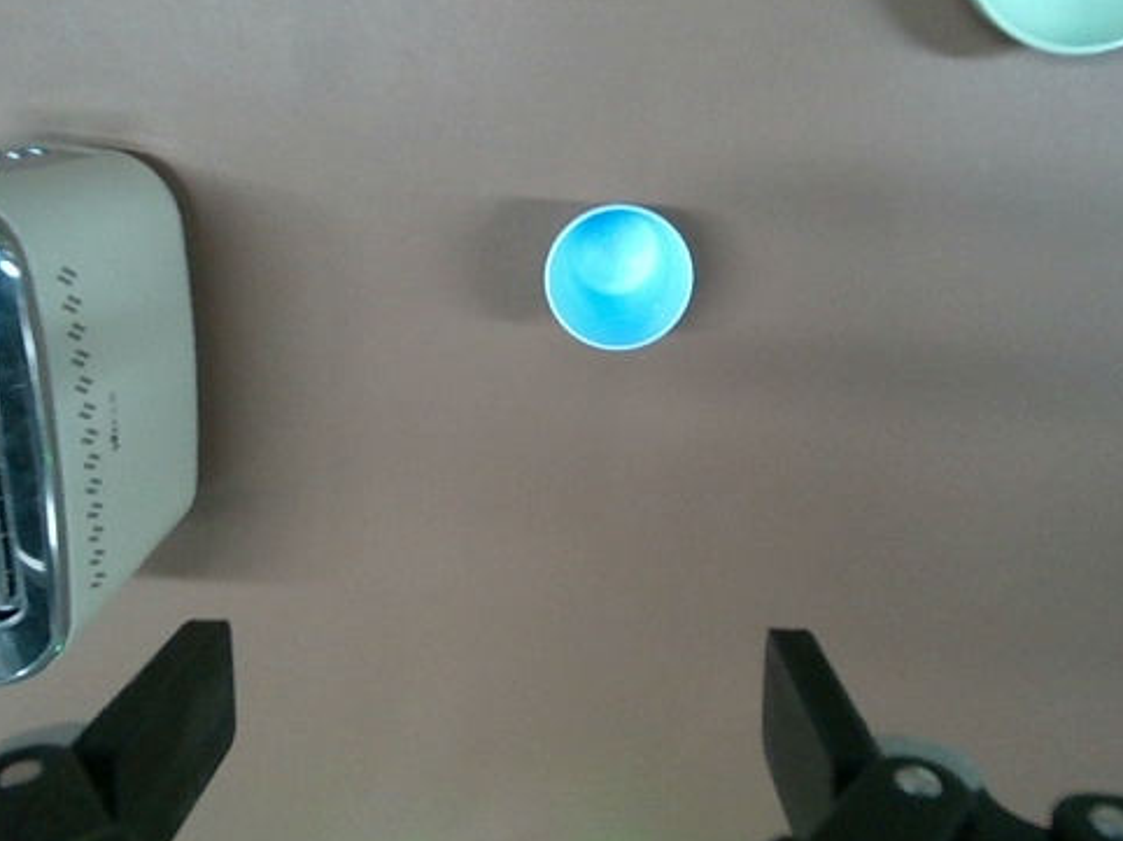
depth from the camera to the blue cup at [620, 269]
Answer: That's 54.6 centimeters.
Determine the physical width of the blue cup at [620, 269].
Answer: The blue cup at [620, 269]: about 8.1 centimeters.
